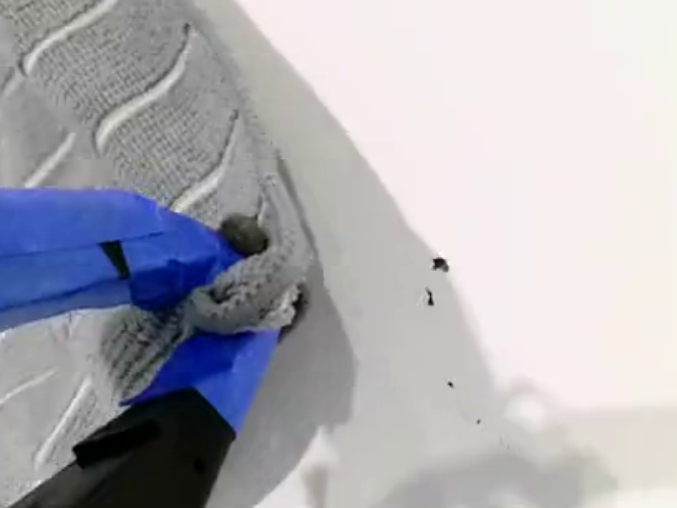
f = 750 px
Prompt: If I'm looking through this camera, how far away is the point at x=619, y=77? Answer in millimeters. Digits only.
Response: 154

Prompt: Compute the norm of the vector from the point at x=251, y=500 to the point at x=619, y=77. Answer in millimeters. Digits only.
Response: 152

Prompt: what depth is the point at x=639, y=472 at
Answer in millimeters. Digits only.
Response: 169

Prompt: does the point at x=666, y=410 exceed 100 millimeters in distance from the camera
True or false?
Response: True.

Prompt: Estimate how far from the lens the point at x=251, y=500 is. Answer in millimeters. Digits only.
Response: 221

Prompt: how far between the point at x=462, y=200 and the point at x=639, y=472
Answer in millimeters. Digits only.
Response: 71

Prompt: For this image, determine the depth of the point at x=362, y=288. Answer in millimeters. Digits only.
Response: 190

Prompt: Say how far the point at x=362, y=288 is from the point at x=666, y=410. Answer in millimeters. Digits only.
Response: 73

